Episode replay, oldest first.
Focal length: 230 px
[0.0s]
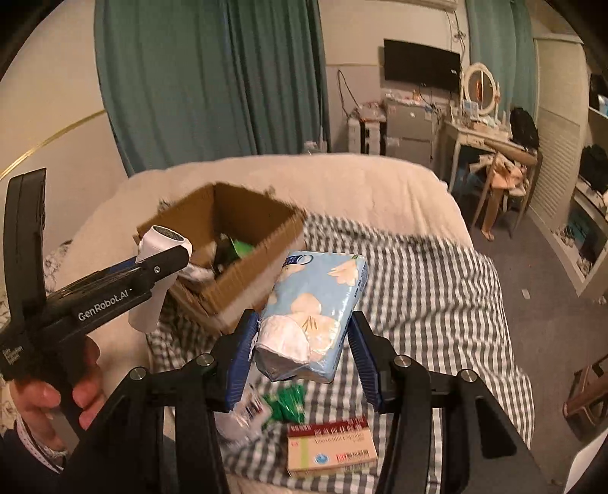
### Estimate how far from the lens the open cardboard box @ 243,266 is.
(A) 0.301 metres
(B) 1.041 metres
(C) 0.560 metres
A

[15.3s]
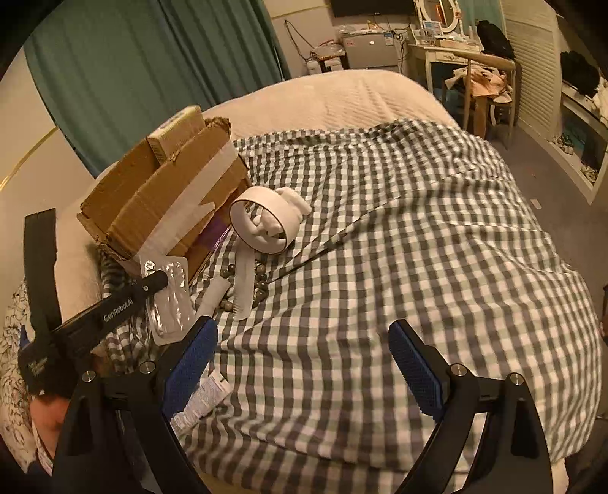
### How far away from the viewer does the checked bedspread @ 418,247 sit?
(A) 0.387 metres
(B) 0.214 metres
B

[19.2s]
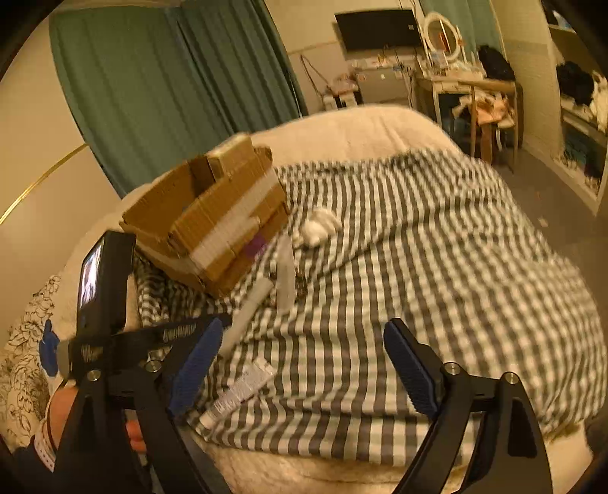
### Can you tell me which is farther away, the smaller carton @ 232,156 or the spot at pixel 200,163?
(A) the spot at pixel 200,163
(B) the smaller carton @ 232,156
A

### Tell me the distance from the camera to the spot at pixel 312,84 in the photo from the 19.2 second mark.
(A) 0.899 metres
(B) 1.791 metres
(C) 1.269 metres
B

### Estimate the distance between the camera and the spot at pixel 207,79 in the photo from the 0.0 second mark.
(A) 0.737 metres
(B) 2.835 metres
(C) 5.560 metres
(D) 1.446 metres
D

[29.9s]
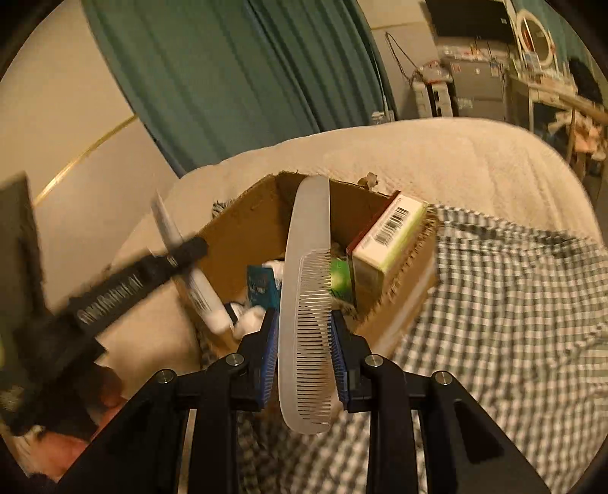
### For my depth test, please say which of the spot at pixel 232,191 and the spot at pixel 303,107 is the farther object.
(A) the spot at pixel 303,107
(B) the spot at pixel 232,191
A

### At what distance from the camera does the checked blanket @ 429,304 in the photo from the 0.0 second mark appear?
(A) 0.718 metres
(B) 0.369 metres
B

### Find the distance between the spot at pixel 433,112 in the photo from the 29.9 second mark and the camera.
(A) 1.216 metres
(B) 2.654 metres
A

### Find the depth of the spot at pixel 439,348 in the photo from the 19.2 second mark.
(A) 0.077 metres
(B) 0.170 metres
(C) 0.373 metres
B

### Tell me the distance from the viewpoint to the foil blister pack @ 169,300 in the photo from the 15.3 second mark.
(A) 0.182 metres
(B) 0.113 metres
A

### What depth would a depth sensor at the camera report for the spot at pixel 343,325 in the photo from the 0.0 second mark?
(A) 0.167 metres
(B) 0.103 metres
B

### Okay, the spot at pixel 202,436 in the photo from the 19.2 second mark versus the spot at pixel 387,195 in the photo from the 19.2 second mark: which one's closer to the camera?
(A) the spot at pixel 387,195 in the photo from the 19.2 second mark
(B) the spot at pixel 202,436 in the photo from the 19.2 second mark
B

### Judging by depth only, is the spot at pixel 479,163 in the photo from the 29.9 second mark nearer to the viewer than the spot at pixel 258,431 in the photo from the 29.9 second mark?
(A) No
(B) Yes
A

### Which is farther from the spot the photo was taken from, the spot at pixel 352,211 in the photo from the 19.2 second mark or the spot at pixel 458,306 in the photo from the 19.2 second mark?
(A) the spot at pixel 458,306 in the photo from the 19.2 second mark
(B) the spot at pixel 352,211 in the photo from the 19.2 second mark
B

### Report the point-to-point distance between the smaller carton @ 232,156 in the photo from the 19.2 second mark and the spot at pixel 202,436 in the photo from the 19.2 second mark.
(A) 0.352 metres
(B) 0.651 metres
A

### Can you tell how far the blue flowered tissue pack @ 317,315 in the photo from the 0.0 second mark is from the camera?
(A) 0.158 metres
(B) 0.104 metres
B

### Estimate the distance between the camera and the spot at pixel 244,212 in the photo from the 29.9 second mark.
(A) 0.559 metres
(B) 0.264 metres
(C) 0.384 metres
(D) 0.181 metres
B

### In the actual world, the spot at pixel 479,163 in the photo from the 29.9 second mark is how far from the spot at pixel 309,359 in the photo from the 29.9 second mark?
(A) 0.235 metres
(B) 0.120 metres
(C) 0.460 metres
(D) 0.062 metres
C

